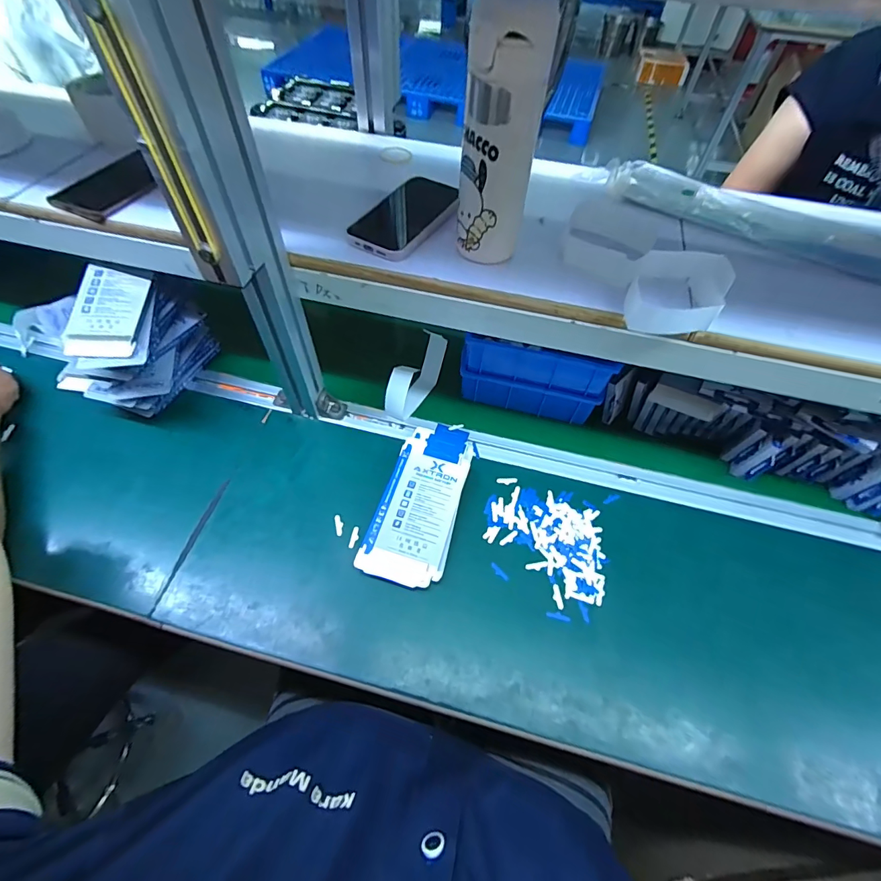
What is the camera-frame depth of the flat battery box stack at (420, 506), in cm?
54.2
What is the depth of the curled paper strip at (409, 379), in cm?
62.6
